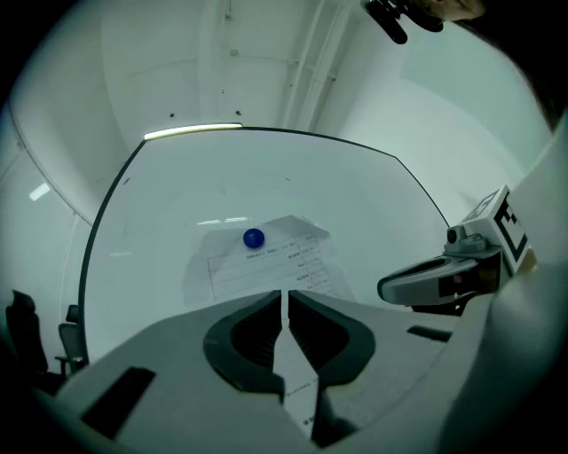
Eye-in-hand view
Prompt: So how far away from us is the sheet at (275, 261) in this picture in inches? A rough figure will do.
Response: 7

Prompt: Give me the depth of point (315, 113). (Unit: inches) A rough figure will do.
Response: 68

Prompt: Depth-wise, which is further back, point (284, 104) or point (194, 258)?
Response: point (284, 104)

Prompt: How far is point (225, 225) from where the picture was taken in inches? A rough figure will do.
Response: 7

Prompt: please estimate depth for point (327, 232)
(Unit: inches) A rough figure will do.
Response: 8

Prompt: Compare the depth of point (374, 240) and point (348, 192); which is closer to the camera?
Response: point (374, 240)

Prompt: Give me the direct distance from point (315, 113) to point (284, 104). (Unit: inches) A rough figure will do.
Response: 20

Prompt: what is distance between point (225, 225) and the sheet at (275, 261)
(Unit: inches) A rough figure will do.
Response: 4

